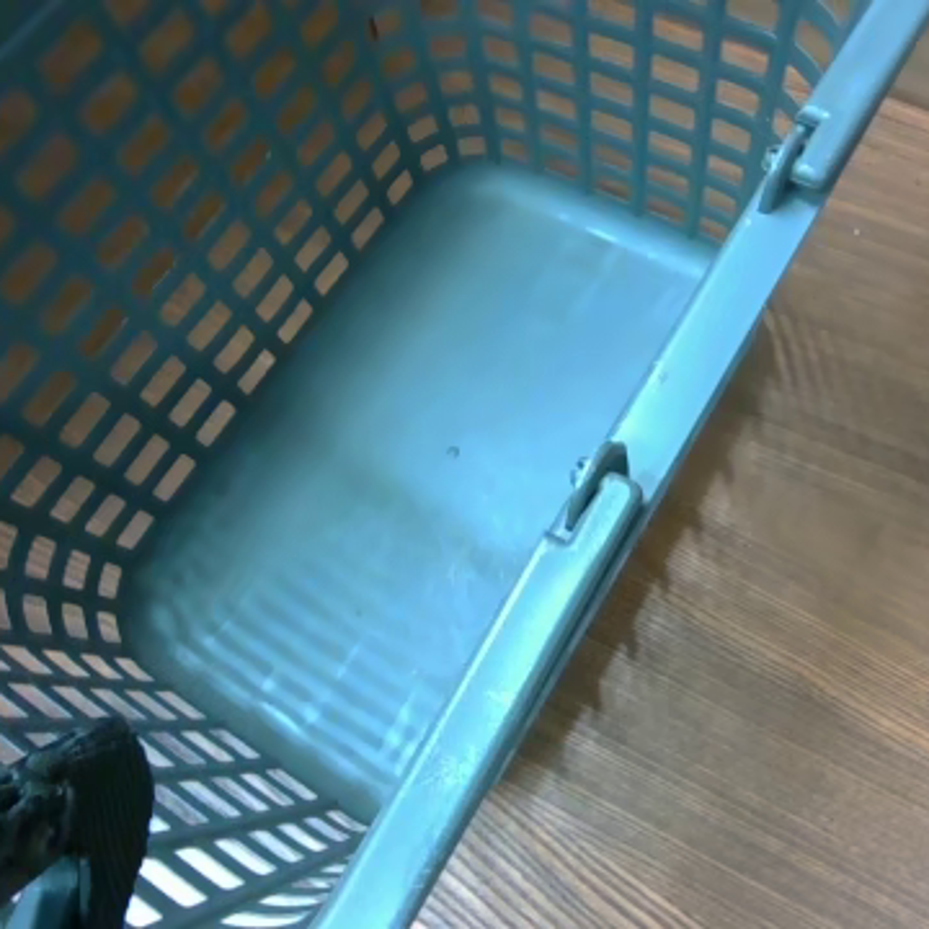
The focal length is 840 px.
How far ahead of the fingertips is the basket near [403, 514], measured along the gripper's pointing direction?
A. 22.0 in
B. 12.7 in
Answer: B.
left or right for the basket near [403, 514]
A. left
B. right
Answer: A.
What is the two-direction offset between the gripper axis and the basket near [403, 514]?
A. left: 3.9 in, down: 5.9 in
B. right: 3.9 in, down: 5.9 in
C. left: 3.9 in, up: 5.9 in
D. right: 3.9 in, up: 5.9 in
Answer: A.
